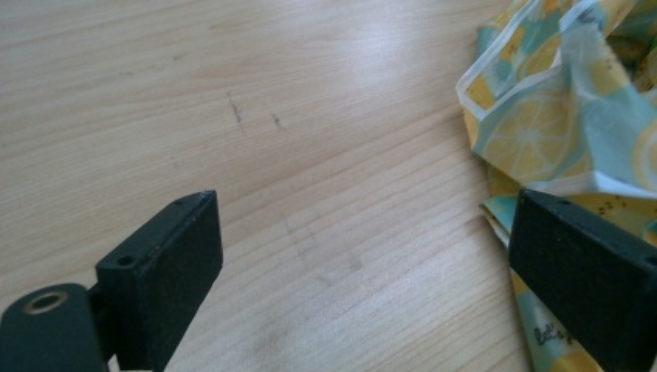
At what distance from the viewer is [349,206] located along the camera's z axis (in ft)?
0.57

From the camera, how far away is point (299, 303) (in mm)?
145

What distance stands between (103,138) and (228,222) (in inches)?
4.00

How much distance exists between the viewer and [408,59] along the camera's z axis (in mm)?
240

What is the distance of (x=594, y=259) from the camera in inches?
2.64

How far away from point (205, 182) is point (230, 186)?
1.4 centimetres

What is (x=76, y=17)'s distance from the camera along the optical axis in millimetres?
272

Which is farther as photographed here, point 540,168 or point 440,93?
point 440,93

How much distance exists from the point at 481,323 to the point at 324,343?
66 millimetres

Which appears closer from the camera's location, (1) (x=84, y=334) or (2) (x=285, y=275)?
(1) (x=84, y=334)

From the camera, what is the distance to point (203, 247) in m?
0.09

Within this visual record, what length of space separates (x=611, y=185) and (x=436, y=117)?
0.351 ft

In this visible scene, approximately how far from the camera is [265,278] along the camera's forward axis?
0.498 feet

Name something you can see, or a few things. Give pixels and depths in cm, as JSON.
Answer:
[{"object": "cloth", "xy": [558, 117], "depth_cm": 14.1}]

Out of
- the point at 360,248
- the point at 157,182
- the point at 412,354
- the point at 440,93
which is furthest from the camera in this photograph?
the point at 440,93

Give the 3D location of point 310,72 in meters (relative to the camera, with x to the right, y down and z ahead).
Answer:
(-0.013, -0.079, 0.233)

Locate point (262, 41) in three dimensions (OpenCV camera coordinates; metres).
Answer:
(-0.050, -0.110, 0.254)

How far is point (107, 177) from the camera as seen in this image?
0.18 meters
